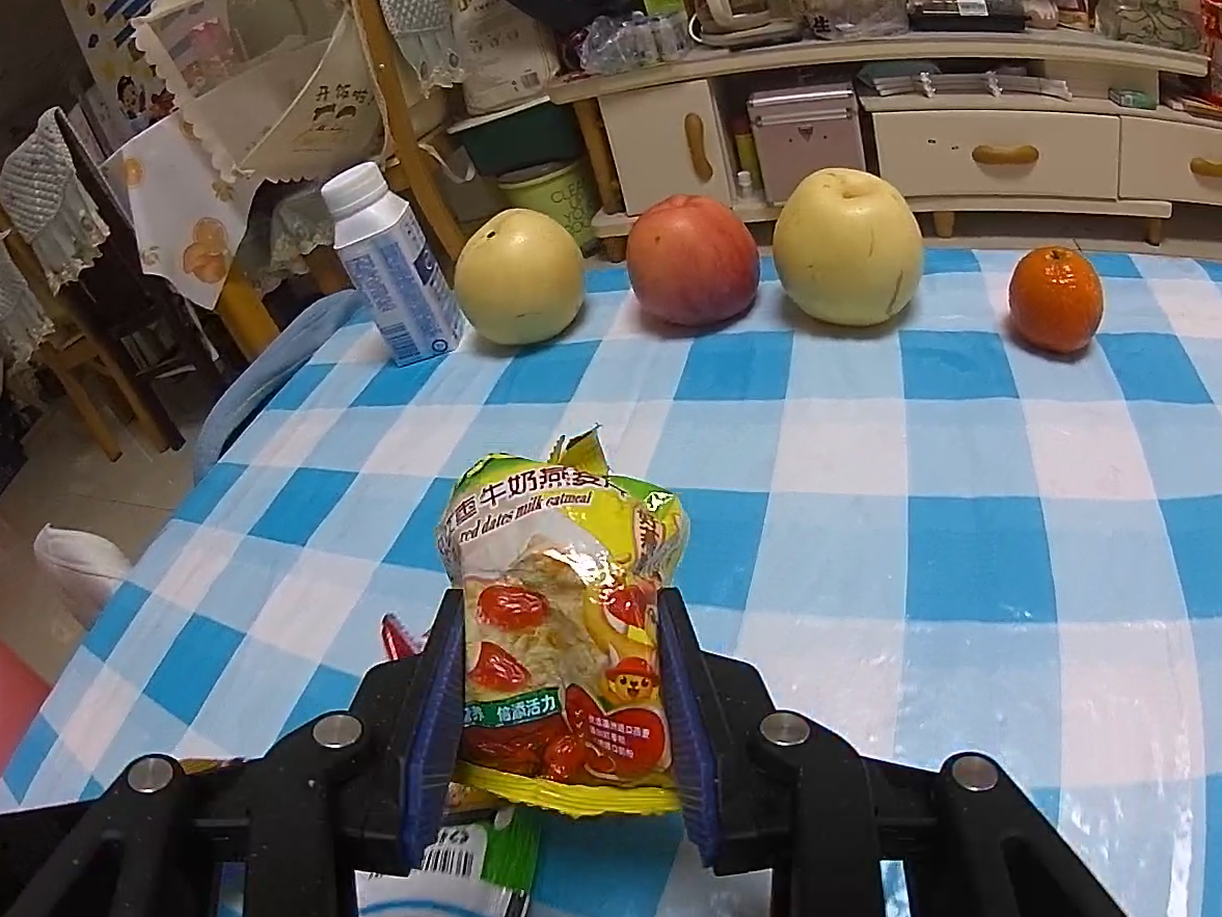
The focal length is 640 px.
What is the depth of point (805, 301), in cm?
30.6
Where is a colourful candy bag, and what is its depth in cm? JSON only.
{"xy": [557, 550], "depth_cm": 10.9}
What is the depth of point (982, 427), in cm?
23.2
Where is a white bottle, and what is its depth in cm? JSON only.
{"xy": [384, 250], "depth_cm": 37.3}
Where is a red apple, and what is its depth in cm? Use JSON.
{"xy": [689, 246], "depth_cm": 31.6}
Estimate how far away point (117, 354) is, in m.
1.418
